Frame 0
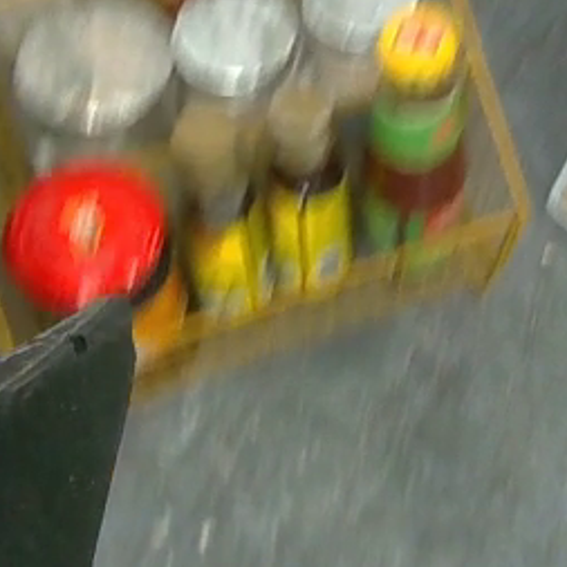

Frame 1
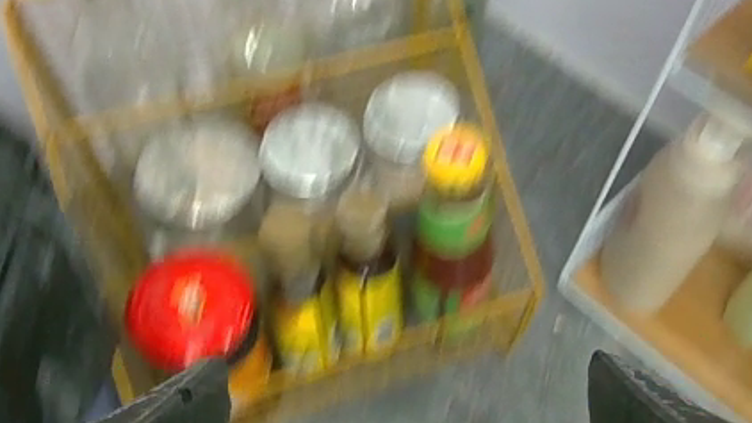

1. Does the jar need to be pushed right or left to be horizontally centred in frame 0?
right
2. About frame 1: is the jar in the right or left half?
left
